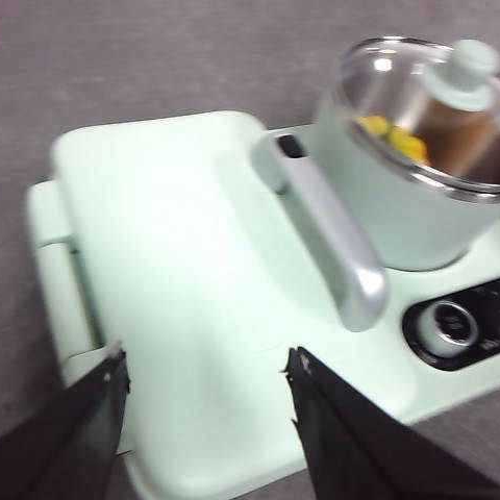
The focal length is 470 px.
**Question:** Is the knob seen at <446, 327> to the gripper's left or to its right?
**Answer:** Right, as far as I can tell.

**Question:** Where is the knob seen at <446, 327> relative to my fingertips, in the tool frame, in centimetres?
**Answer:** Go 15.4 centimetres right, 8.6 centimetres down and 16.9 centimetres forward.

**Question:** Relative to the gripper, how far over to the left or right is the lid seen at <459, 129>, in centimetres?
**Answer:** Approximately 19.5 centimetres right.

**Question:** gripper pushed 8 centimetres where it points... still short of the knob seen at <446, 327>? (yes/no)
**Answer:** yes

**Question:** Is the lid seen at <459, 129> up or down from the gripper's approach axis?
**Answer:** In the gripper's frame, pointing straight at the lid seen at <459, 129> requires the gripper to move up.

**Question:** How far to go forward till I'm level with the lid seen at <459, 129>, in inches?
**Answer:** The lid seen at <459, 129> is 11.0 inches ahead.

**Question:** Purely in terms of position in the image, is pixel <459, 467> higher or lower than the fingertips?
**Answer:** In the image, pixel <459, 467> appears lower than the fingertips.

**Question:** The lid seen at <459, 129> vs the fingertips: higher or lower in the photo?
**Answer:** In the photo, the lid seen at <459, 129> appears higher than the fingertips.

